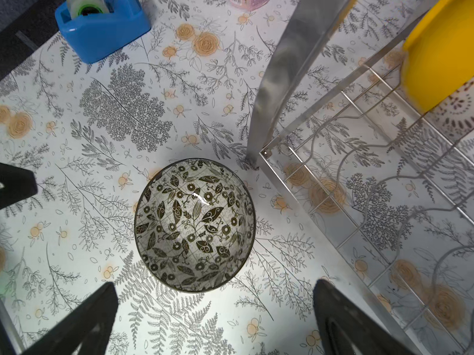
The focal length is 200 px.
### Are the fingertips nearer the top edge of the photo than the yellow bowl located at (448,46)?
No.

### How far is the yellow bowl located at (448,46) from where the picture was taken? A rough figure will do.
155 mm.

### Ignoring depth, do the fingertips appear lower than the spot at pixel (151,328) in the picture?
No.

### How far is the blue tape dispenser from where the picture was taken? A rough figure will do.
282 mm.

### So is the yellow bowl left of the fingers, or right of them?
Right.

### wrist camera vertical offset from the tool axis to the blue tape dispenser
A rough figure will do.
136 mm up.

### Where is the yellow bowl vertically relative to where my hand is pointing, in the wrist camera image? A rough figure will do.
106 mm up.

